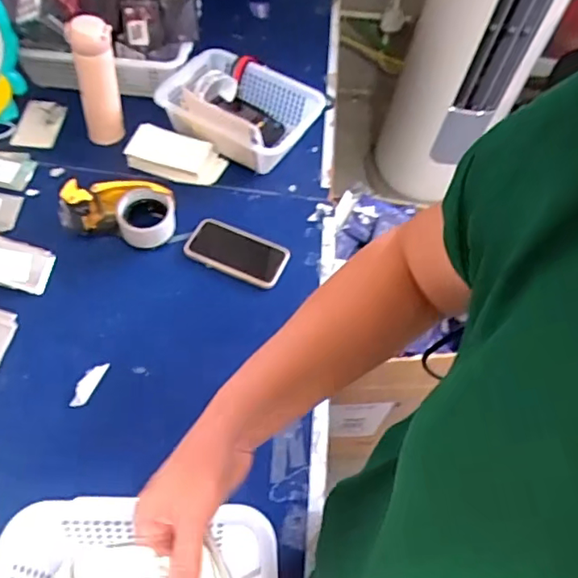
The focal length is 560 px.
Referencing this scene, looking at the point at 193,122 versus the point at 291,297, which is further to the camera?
the point at 193,122

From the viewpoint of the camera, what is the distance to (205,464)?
411mm

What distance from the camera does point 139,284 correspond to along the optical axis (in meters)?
0.839

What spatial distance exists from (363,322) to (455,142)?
60.43 inches

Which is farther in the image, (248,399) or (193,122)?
(193,122)

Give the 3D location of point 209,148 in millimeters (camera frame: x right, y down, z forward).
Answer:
(-145, -258, 1007)

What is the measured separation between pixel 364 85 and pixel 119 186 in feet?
6.047

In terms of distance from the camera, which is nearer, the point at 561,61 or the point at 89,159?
the point at 89,159

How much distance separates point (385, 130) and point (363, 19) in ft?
1.433

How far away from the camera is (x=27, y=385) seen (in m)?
0.735

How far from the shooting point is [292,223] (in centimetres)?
94.5

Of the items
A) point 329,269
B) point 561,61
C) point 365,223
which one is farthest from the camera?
point 561,61

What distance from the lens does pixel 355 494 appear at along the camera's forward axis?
46.2 cm

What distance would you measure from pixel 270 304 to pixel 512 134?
1.871 feet

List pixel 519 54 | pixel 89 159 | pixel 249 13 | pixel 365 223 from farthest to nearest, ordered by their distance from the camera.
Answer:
pixel 519 54 → pixel 249 13 → pixel 365 223 → pixel 89 159

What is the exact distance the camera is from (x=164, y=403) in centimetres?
74.1

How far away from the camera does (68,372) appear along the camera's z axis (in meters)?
0.750

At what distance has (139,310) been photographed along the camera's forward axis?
0.813 m

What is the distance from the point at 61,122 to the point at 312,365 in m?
0.863

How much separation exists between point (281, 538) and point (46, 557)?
25.5 cm

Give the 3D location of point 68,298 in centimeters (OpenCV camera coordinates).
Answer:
(-32.7, 1.4, 81.2)

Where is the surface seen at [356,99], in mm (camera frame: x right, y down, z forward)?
(305, -859, 2513)

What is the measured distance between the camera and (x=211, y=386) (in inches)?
29.99
